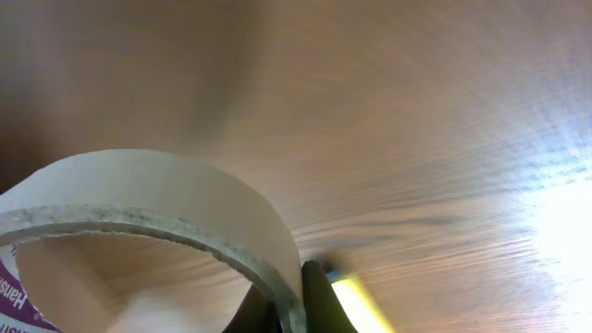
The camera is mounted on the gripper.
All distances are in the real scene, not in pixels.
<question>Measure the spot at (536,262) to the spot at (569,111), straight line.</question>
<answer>roughly 0.081 meters</answer>
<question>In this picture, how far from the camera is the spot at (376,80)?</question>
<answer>roughly 0.143 meters</answer>
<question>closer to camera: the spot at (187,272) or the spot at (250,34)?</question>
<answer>the spot at (250,34)</answer>
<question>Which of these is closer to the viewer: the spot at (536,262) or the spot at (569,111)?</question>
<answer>the spot at (569,111)</answer>
